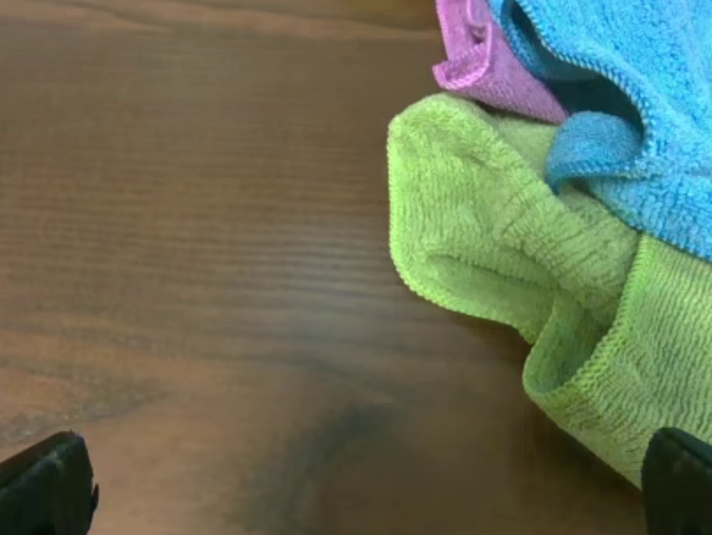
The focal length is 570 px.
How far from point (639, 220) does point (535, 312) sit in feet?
0.144

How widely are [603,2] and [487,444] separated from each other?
153 mm

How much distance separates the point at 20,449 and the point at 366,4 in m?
0.250

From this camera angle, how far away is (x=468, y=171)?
21.2 centimetres

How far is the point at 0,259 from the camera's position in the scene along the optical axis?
0.680ft

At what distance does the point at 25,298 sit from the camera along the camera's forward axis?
20.0cm

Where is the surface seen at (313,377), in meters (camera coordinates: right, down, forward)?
(-0.014, 0.037, 0.192)

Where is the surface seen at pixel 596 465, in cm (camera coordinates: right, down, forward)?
(7.8, 6.4, 18.3)

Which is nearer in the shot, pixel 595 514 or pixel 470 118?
pixel 595 514

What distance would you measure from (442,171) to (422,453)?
0.343 ft

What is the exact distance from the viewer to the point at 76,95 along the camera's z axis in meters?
0.249

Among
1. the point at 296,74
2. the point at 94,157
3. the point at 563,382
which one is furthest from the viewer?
the point at 296,74

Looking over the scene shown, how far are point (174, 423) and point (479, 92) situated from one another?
16.4 centimetres

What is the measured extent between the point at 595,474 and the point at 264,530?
105 mm

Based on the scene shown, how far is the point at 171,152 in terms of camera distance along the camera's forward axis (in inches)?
9.33

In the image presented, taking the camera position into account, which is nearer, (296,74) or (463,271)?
(463,271)

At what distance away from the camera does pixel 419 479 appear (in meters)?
0.178

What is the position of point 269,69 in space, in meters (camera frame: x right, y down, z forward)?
(-0.040, -0.092, 0.265)

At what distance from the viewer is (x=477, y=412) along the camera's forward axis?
0.622 feet

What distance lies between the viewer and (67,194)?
223 mm

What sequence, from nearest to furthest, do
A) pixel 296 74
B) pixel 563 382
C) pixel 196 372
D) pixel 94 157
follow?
pixel 563 382, pixel 196 372, pixel 94 157, pixel 296 74

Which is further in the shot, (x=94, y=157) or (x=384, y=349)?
(x=94, y=157)

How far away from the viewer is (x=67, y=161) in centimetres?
23.1
